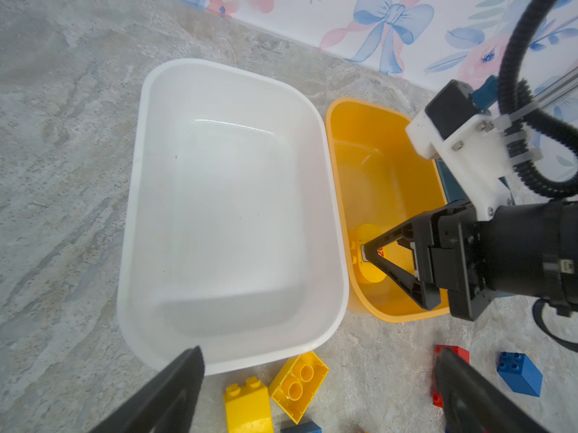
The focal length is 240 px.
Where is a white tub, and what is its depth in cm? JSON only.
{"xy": [221, 207], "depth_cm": 25.2}
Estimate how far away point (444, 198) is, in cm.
31.0
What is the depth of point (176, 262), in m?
0.22
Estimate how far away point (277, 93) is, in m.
0.26
